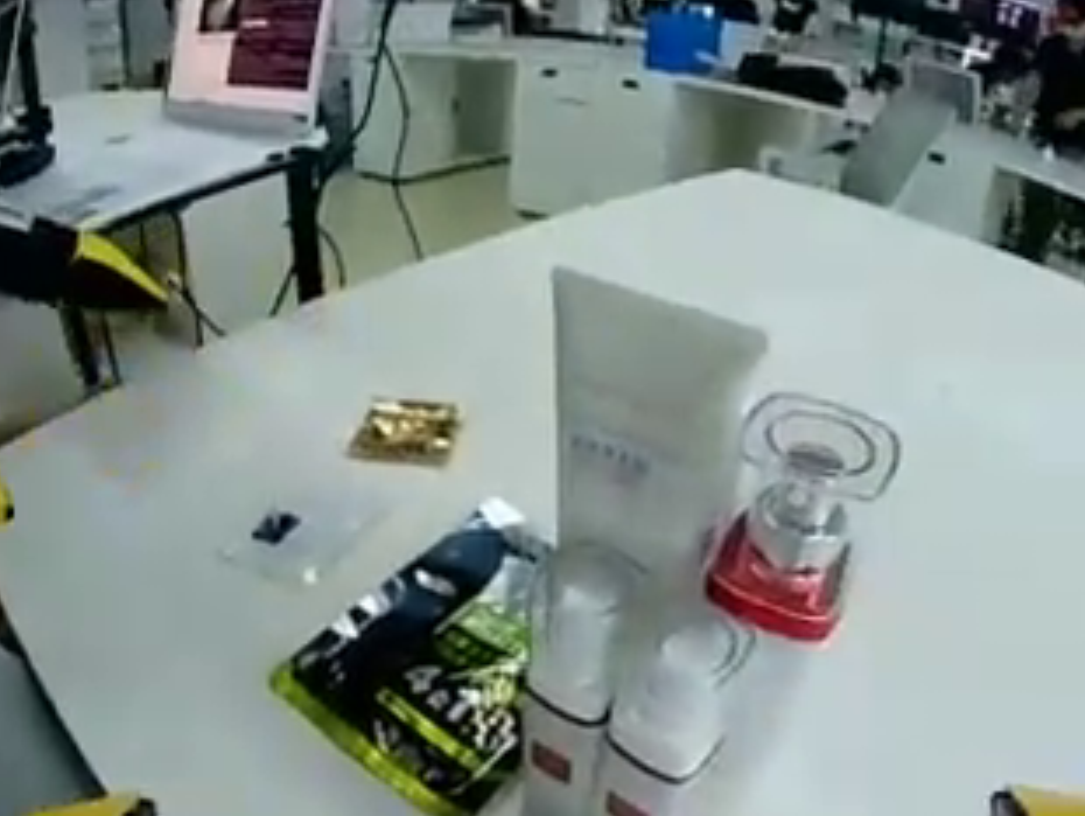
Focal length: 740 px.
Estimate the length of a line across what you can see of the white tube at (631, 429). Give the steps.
True span ≈ 5.0 cm
Edge pixels: (559, 414), (737, 453)
Apparent span = √((737 - 559)² + (453 - 414)²) = 182 px
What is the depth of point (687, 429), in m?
0.183
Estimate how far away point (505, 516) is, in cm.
39.6
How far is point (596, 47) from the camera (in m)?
2.998
